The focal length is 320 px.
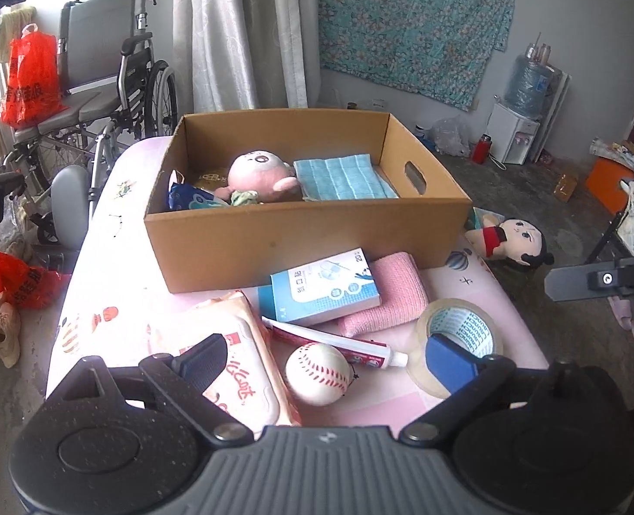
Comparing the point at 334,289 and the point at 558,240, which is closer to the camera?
the point at 334,289

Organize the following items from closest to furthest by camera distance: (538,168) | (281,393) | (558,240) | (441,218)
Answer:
(281,393) < (441,218) < (558,240) < (538,168)

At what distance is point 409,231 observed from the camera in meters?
0.370

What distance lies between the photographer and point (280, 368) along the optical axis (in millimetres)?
312

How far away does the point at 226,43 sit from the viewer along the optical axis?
2.485ft

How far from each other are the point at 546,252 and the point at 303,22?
0.947 meters

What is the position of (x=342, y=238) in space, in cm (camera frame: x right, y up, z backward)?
(2.8, 2.1, -35.5)

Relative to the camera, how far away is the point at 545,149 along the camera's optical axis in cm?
200.7

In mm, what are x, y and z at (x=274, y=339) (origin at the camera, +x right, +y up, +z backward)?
(-44, -86, -332)

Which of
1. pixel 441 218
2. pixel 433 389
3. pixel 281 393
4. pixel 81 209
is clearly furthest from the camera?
pixel 81 209

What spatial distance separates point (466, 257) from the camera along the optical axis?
0.454 m

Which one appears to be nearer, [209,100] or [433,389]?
[433,389]

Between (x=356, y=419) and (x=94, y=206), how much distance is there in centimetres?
77.6

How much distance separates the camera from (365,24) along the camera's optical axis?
1304mm

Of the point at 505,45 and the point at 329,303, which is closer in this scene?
the point at 329,303

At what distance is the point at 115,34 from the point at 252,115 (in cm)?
107.7

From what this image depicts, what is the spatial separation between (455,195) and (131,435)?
41.7cm

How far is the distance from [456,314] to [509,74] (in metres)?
2.102

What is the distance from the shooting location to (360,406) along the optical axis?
0.293 meters

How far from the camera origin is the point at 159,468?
0.046 metres

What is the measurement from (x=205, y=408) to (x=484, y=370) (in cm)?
7.7

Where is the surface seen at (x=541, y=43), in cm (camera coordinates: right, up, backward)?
(141.5, 137.6, -133.9)

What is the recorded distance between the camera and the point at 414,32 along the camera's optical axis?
4.501 feet
